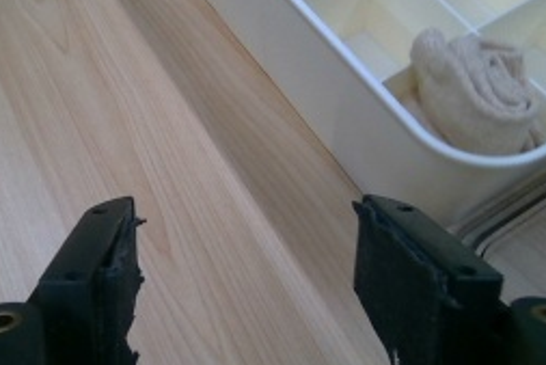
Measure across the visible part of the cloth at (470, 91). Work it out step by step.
Physical size: about 3.6 cm
Opposite edges: (417, 91), (529, 91)
Size in pixels = 529 - 417 = 112 px
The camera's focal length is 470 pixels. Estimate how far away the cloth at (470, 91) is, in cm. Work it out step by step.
Depth = focal length * physical size / size in pixels = 470 * 3.6 / 112 = 15.1 cm
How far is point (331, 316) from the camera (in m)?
0.199
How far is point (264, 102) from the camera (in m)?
0.247
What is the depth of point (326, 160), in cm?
22.8
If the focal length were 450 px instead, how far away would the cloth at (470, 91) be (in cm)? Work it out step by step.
Depth = focal length * physical size / size in pixels = 450 * 3.6 / 112 = 14.5 cm
